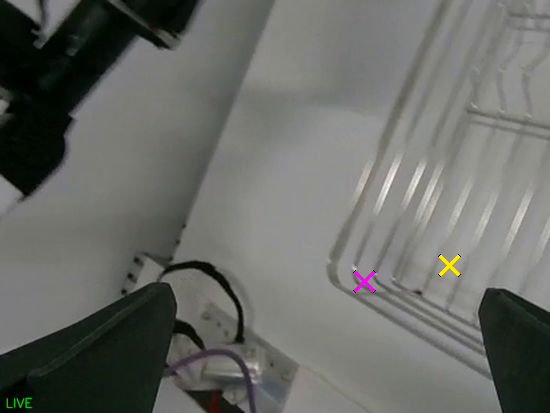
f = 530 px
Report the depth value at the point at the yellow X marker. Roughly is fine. 510 millimeters.
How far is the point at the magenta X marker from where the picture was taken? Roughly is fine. The point at the magenta X marker sits about 578 millimeters away.
